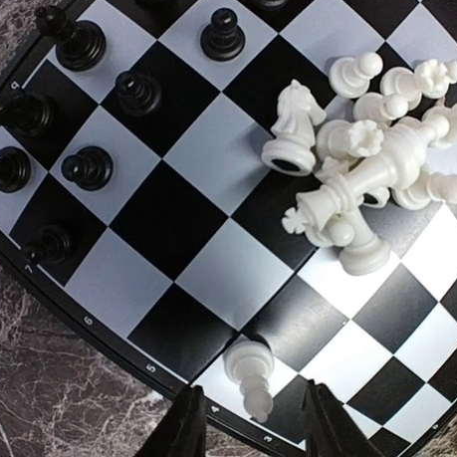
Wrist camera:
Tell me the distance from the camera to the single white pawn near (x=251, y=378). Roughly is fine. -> 11 centimeters
